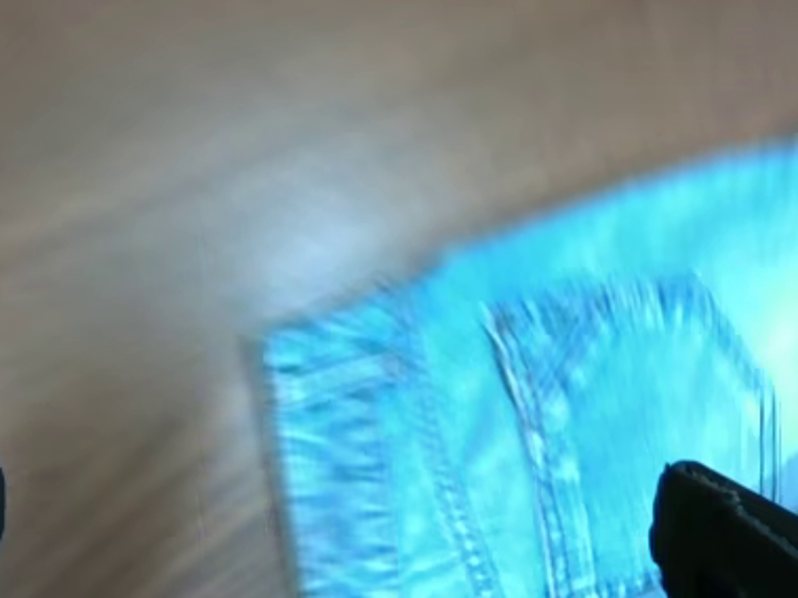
**Which way is the jeans at (702, 319) from the fingertips, left or right, and how far (inches)? No need to be exact. Digits only. Use signs: + is right.**
+7

**Distance from the jaw tips to the jeans at (702, 319) along the approach axis (inches)? No need to be exact. Digits only.**
8

